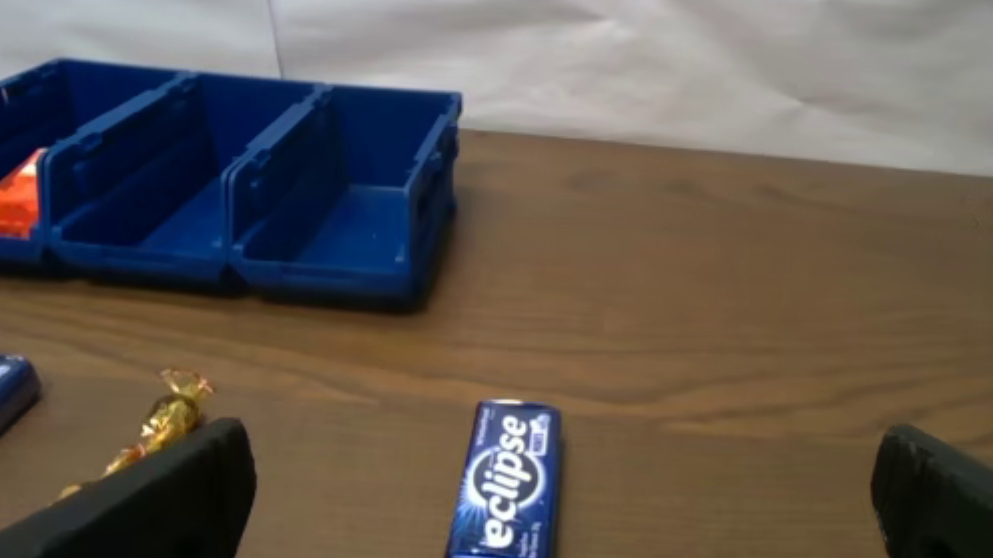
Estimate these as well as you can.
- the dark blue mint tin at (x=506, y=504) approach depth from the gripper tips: 0.099 m
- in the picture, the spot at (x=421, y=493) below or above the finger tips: below
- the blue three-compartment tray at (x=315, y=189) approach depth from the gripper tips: 0.325 m
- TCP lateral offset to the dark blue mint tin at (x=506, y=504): left 0.026 m
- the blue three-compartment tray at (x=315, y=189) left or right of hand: left
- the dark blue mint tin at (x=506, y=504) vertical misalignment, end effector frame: down 0.144 m
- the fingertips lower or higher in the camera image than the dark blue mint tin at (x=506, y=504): higher
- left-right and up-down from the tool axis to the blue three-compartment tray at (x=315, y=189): left 0.177 m; down 0.117 m
